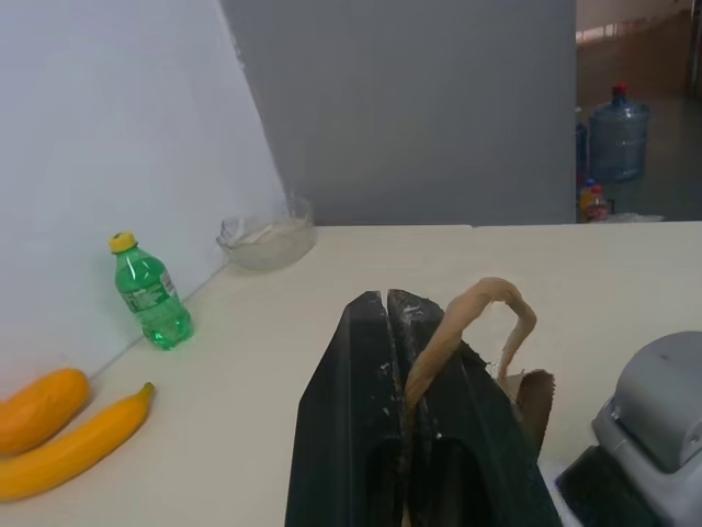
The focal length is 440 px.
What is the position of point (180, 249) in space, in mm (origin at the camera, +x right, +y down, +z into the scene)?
(-272, -22, 687)

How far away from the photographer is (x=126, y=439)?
44.9 centimetres

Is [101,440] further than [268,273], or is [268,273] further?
[268,273]

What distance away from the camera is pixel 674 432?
168 millimetres

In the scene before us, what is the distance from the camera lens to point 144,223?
2.062ft

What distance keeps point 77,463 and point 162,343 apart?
7.47 inches

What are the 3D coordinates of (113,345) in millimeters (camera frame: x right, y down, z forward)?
(-330, 114, 595)

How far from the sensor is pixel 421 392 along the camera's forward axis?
62 mm

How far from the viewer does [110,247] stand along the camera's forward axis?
20.78 inches

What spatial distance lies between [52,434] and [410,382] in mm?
569

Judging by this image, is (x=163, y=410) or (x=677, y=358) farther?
(x=163, y=410)

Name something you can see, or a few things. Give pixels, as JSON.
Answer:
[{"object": "bag handle", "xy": [472, 318]}]

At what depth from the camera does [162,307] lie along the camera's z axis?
1.850 ft

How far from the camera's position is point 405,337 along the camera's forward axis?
7.2 cm

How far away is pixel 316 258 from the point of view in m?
0.71

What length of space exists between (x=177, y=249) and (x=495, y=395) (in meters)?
0.69
